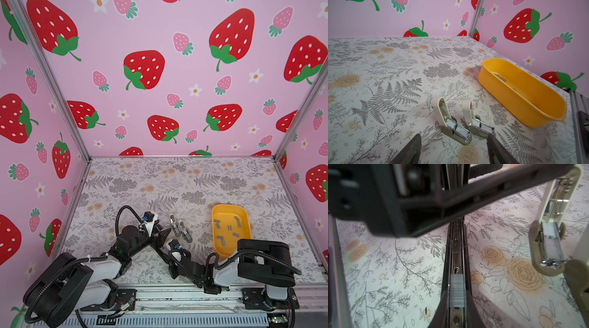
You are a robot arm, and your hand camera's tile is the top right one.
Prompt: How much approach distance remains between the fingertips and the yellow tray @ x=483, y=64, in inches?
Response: 9.3

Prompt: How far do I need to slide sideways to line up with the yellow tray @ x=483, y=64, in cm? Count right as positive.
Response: 9.8

